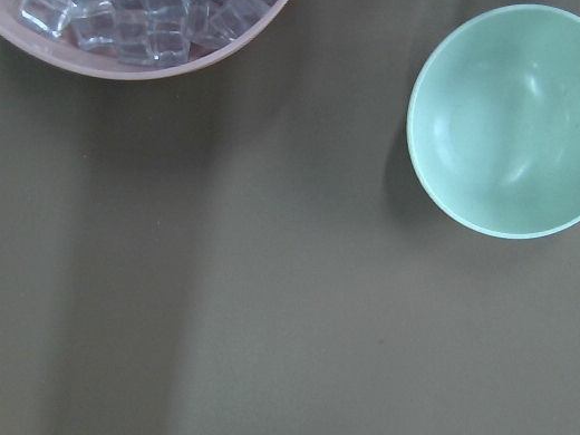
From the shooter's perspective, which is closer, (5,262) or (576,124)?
(576,124)

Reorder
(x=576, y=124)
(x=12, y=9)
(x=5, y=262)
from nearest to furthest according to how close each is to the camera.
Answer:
(x=12, y=9) < (x=576, y=124) < (x=5, y=262)

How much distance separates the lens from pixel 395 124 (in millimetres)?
353

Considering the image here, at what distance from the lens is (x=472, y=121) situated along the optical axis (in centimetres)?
34.6

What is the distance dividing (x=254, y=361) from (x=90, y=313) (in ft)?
0.40

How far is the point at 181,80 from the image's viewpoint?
0.35 meters

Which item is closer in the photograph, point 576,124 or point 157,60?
point 157,60

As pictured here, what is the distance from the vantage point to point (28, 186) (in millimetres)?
361

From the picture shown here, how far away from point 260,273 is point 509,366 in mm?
193

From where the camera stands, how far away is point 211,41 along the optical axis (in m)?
0.30

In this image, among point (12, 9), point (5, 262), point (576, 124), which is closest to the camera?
point (12, 9)

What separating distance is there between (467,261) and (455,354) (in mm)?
68

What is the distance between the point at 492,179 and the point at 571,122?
61 mm

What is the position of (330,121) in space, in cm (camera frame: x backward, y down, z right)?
(-35.3, -6.6, 2.8)

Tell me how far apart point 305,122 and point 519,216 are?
154mm

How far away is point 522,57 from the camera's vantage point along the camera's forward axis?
1.073 feet

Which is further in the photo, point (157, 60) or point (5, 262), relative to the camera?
point (5, 262)

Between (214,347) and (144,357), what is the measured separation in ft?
0.17

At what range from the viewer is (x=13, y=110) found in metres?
0.36

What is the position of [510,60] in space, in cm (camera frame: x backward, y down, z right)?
(-32.9, -10.1, 14.2)

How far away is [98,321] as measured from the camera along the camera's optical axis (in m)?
0.37

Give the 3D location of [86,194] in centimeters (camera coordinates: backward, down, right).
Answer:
(-36.1, -1.6, -14.1)

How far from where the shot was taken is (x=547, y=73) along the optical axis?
33.2 cm
